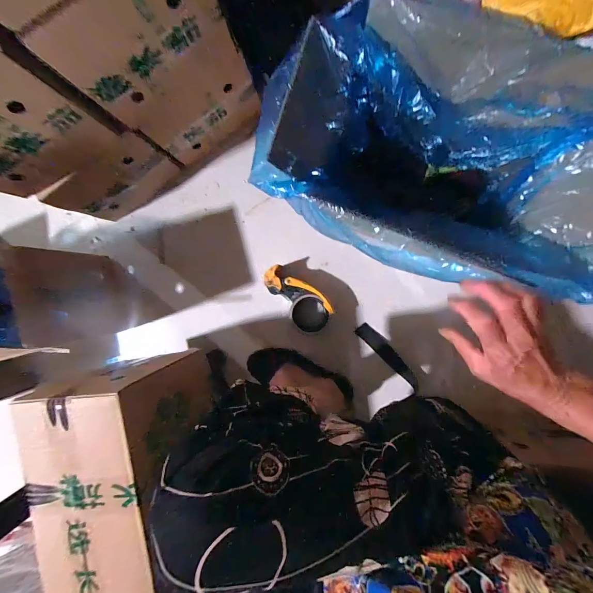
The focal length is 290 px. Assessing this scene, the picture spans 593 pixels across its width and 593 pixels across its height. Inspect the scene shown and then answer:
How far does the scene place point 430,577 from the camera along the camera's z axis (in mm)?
236

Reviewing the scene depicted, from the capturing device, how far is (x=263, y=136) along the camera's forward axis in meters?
0.360

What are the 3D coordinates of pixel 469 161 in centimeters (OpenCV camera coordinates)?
(26.3, -20.4, 43.8)

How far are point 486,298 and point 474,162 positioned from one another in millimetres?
256

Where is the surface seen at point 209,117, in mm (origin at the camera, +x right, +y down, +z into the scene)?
(-164, -337, 544)

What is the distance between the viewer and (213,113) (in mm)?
540

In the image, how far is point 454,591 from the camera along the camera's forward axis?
216mm

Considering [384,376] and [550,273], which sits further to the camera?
[384,376]

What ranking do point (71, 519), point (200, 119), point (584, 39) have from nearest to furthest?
point (584, 39)
point (71, 519)
point (200, 119)

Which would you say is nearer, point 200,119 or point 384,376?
point 200,119

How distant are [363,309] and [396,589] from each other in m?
0.451

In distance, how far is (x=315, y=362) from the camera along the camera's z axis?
0.641 m

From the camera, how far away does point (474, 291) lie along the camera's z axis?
30.3cm

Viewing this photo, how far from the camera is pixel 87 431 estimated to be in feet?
1.222

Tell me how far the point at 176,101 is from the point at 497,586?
0.680 meters

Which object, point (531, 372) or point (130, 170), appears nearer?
point (531, 372)

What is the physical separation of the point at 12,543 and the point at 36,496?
1.664 ft

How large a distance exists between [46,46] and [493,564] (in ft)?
2.099

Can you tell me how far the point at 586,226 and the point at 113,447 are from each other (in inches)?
25.14

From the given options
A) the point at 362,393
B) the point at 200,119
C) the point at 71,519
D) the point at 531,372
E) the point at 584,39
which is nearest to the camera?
the point at 531,372

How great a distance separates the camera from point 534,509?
294 millimetres

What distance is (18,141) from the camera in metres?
0.399

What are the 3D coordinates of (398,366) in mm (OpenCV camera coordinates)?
(222, 152, 629)
